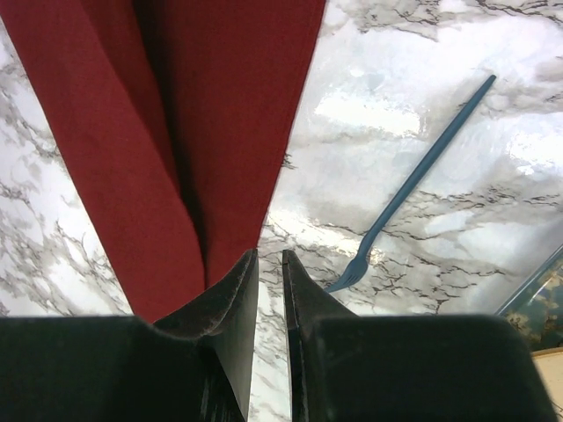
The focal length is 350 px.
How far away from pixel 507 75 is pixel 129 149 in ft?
0.988

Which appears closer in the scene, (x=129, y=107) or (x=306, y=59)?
(x=306, y=59)

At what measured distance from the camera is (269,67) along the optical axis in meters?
0.250

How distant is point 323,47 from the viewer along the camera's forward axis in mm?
230

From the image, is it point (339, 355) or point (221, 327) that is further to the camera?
point (221, 327)

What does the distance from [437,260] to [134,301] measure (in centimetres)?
31.3

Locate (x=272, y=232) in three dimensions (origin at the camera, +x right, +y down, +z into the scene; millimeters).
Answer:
(-9, 16, 276)

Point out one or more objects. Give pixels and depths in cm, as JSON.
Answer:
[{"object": "fork", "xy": [413, 185], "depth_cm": 21.7}]

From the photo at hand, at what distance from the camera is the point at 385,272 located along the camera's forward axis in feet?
0.779

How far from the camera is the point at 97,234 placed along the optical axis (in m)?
0.390

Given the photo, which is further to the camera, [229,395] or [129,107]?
[129,107]

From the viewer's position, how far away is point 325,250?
0.842ft

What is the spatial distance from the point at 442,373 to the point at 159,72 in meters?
0.327

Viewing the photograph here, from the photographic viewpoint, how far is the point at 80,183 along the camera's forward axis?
375 mm

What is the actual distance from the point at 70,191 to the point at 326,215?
318 mm

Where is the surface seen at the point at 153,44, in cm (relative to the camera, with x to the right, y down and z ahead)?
(-11.3, -14.6, 29.7)

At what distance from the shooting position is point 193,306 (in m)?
0.087

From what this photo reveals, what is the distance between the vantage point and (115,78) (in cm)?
30.2
